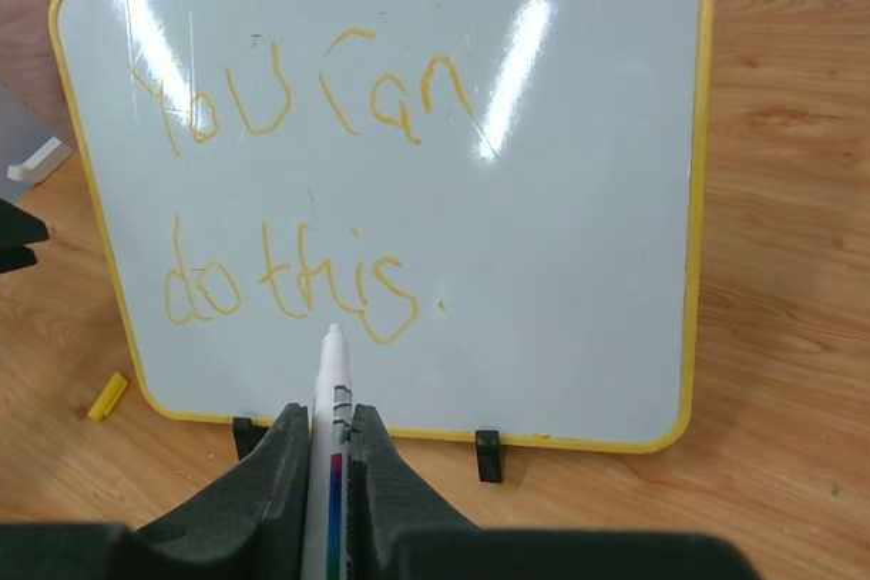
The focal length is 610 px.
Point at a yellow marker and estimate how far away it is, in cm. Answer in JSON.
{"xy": [114, 388], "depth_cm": 49.8}
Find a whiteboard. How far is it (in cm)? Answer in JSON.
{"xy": [400, 170], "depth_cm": 31.4}
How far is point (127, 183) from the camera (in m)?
0.381
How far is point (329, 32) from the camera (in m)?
0.304
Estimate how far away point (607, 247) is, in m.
0.289
